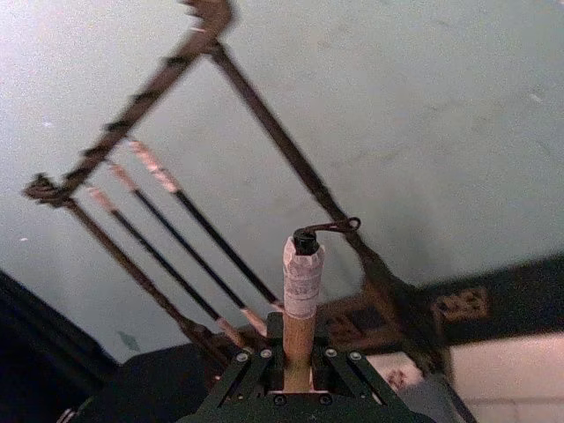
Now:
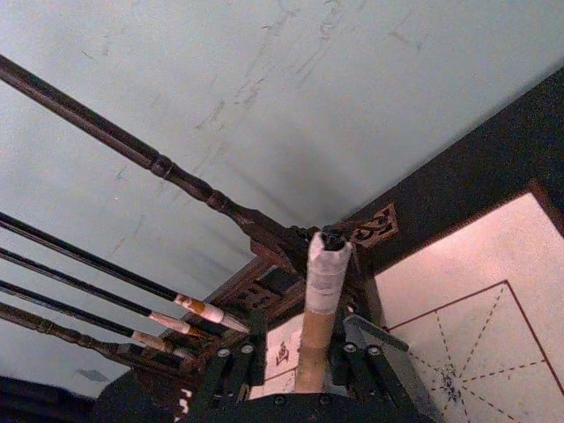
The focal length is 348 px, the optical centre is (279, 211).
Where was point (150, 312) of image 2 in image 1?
[242, 306]
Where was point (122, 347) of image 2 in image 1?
[198, 327]
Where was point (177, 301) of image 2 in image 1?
[275, 306]
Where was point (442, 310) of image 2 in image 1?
[522, 404]
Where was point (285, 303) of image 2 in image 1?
[364, 342]
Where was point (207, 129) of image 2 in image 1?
[340, 170]
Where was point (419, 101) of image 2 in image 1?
[544, 206]
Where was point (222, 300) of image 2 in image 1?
hidden
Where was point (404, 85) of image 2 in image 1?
[535, 187]
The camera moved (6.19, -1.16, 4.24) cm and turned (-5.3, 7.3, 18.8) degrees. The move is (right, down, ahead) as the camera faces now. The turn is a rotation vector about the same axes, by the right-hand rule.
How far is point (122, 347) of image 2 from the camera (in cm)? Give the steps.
Same point in image 1: (198, 327)
Lens distortion: small
Corrected for the turn = (198, 327) rotated by (5.3, -7.3, -18.8) degrees = (191, 323)
Shift in x = 191 - 122 = 69 px
Pixels from centre = 191 - 279 = -88 px
Depth = (focal length * move right - pixels from centre * move ahead) / shift = (348 * 6.19 - (-88) * 4.24) / 69 = (2154.12 - (-373.12)) / 69 = 2527.24 / 69 = 36.6 cm
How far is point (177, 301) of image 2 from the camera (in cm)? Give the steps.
Same point in image 1: (275, 306)
Lens distortion: small
Corrected for the turn = (275, 306) rotated by (5.3, -7.3, -18.8) degrees = (257, 276)
Shift in x = 257 - 177 = 80 px
Pixels from centre = 257 - 279 = -22 px
Depth = (focal length * move right - pixels from centre * move ahead) / shift = (348 * 6.19 - (-22) * 4.24) / 80 = (2154.12 - (-93.28)) / 80 = 2247.4 / 80 = 28.1 cm
